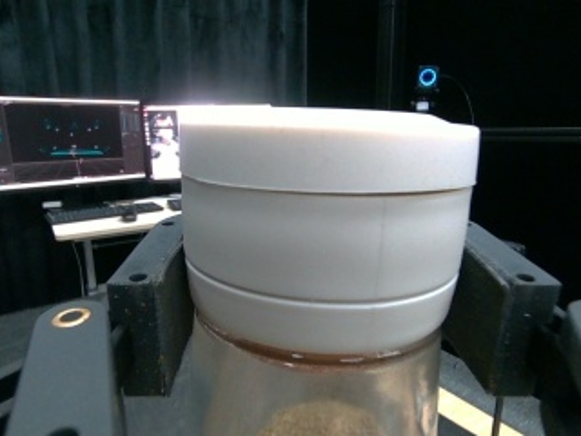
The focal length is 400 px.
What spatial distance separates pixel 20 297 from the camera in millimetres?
1625

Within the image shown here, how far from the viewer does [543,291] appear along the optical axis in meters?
0.07

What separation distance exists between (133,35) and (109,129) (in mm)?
481

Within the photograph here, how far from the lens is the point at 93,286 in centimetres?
155.6

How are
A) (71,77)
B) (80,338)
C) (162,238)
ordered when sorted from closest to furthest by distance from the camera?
(80,338)
(162,238)
(71,77)

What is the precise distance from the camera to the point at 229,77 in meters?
2.06

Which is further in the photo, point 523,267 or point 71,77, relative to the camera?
point 71,77

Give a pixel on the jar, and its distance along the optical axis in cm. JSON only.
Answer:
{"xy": [324, 273], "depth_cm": 6.1}

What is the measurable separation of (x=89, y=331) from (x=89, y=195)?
1734 mm

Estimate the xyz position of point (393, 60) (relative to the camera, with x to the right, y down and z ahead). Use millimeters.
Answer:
(367, -565, 1432)

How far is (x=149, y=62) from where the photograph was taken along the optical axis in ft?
5.84

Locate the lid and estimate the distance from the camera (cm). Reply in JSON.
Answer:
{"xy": [329, 144], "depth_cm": 5.6}

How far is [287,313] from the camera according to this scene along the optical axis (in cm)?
6.3

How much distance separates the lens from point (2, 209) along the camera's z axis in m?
1.53

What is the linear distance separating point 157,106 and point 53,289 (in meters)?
0.93

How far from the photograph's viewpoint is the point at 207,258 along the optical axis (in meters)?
0.07

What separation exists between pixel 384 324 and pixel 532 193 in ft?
4.10

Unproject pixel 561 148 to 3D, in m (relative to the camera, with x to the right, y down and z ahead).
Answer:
(0.699, -0.181, 1.043)
